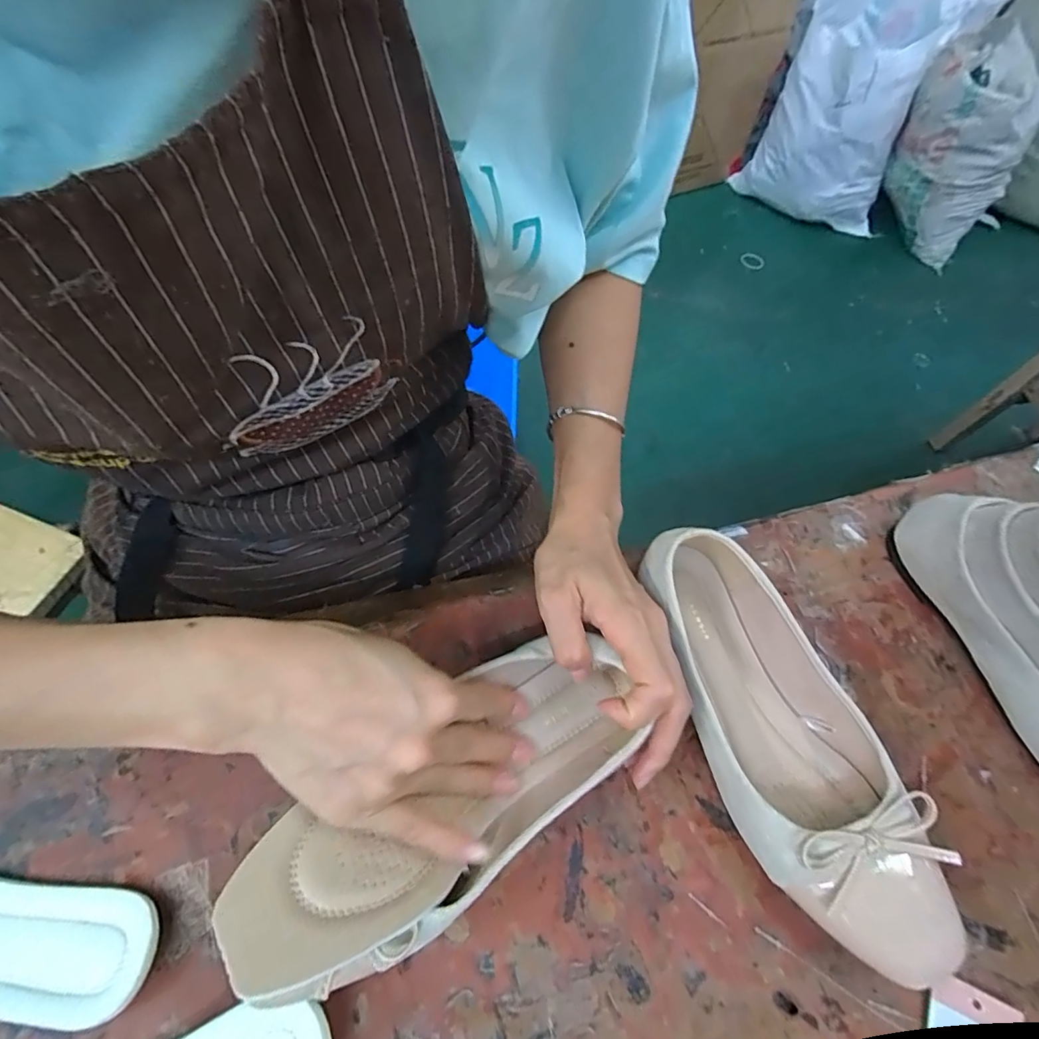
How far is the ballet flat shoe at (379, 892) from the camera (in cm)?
25.6
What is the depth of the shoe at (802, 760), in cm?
28.8
